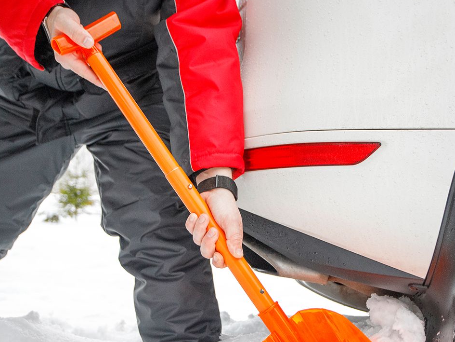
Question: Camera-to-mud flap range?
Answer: approximately 78 cm

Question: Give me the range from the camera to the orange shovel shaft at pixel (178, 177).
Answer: approximately 85 cm

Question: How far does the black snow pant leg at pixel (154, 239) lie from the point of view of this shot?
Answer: approximately 107 cm

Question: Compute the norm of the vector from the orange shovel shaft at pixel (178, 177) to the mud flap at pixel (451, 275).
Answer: approximately 44 cm

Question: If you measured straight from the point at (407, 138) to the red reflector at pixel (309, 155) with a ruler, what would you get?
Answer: approximately 14 cm

